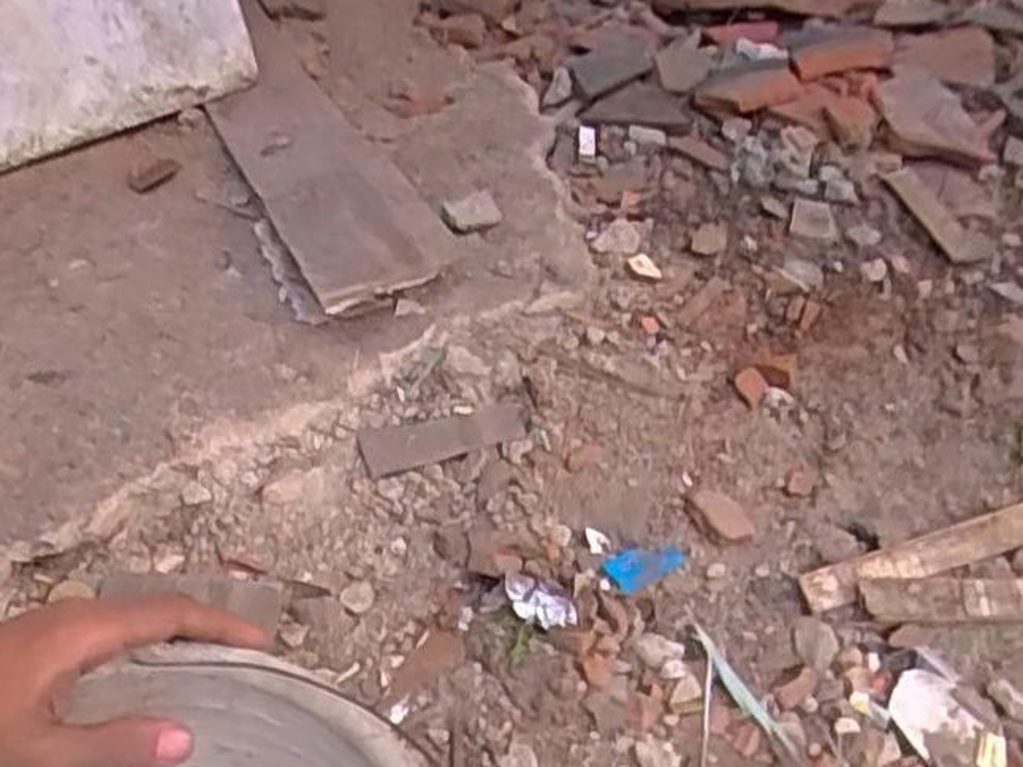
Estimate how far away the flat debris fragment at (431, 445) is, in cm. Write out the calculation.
Edges: (360, 454), (525, 423)
Actual size ≈ 11.7 cm
Apparent size = sqrt((525 - 360)^2 + (454 - 423)^2) = 168 px
Focal length ≈ 1000 px
Distance from the camera = focal length * actual size / apparent size = 1000 * 11.7 / 168 = 69.6 cm
